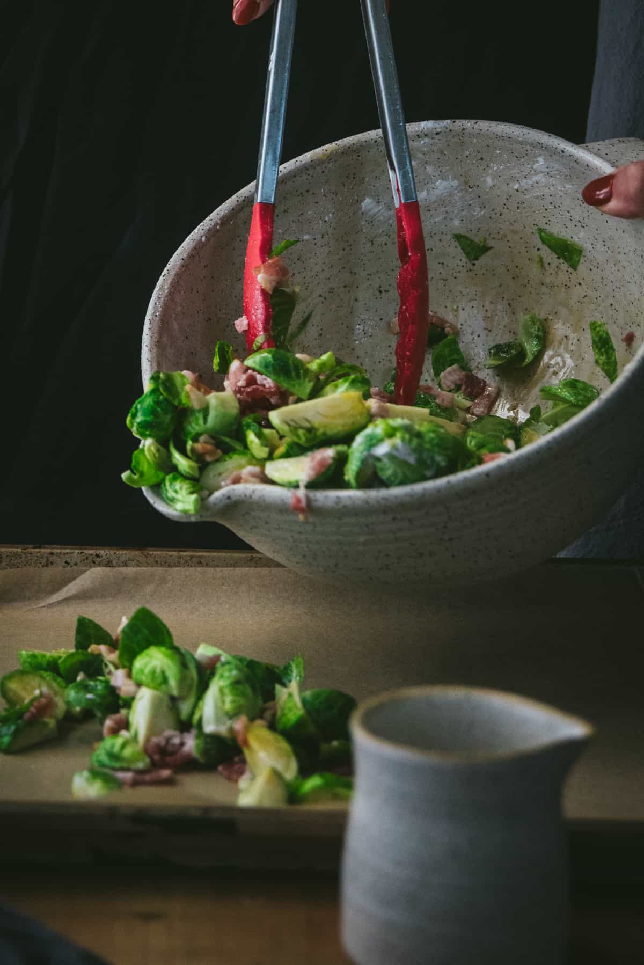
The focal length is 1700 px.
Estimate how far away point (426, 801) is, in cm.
47.5
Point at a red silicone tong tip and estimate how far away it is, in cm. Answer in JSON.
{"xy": [410, 303], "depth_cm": 75.5}
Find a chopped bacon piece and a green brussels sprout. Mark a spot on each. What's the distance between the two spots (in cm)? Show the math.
Chopped bacon piece: pixel (145, 777), depth ≈ 61.8 cm
Green brussels sprout: pixel (403, 453), depth ≈ 63.3 cm
Gap in the image plane ≈ 15.1 cm
Depth gap = 63.3 - 61.8 = 1.5 cm
Distance = √(gap in the image plane² + depth gap²) = √(15.1² + 1.5²) = 15.2 cm
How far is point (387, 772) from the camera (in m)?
0.48
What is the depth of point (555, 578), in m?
0.81
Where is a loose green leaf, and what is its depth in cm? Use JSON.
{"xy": [142, 635], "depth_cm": 67.6}
